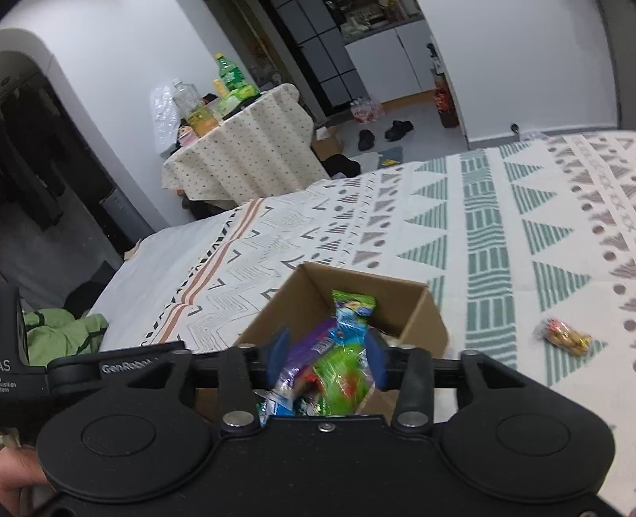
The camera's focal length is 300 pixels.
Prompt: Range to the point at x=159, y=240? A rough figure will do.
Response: approximately 109 cm

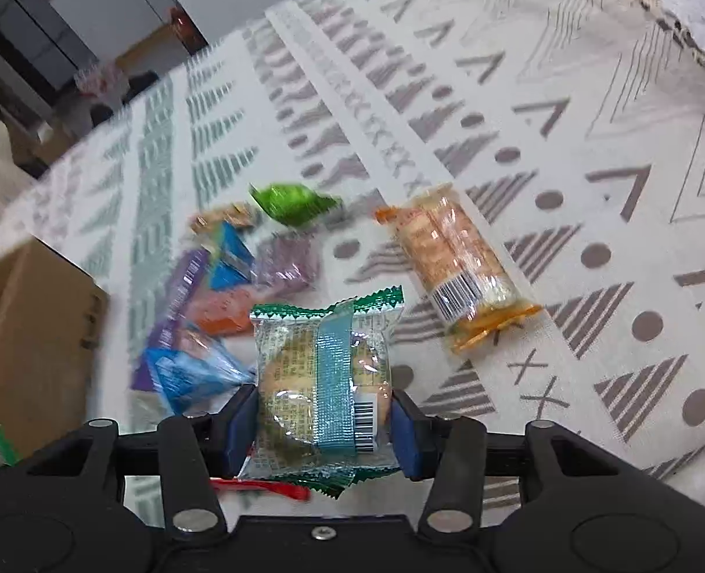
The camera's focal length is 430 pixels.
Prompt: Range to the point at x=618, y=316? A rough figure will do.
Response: approximately 18 cm

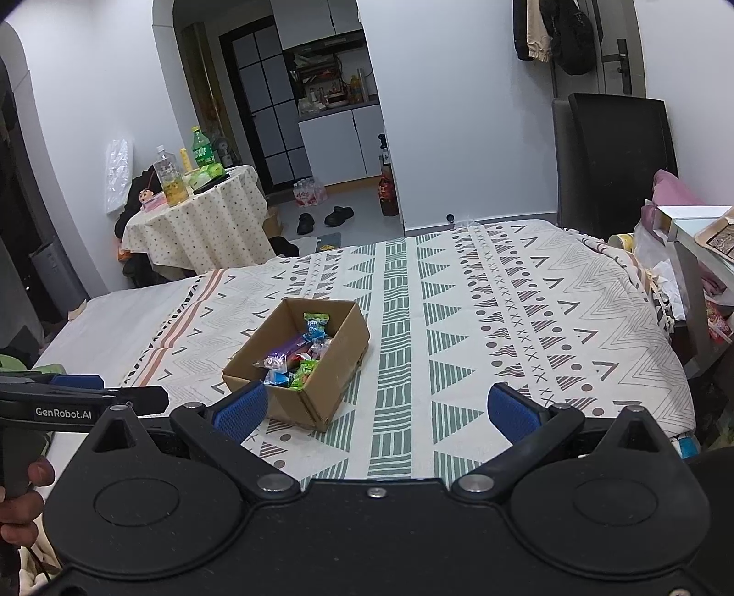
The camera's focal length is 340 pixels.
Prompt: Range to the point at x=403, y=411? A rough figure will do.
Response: approximately 47 cm

